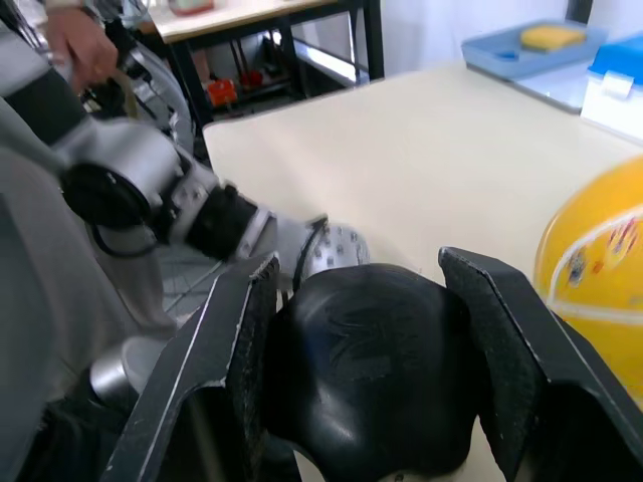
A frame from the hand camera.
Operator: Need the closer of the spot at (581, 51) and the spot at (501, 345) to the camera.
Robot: spot at (501, 345)
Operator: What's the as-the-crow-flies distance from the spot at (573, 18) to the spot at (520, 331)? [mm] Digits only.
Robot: 1061
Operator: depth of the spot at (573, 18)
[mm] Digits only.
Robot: 834
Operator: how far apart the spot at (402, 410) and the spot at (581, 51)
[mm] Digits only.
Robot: 827
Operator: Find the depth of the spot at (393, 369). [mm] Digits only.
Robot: 68
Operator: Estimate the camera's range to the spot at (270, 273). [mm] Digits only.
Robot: 91
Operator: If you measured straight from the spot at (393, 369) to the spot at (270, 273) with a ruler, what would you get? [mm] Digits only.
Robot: 37
